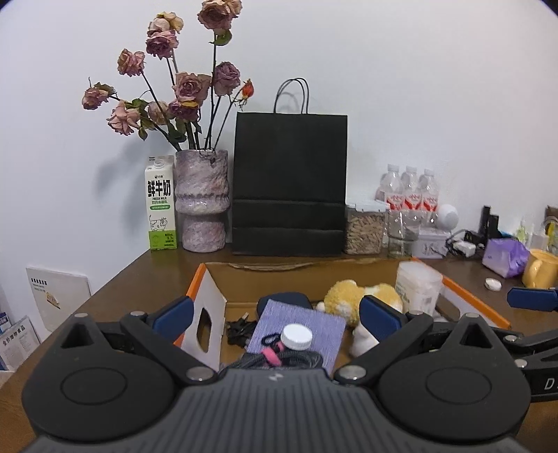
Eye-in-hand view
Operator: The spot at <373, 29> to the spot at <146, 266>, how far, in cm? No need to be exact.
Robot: 90cm
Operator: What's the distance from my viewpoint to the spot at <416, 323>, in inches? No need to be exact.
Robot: 3in
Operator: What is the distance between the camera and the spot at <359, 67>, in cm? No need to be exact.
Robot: 60cm
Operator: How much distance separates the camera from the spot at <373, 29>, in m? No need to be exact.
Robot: 0.56m
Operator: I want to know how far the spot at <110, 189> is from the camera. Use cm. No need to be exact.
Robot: 69cm
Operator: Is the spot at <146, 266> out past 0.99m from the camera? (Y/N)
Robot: N
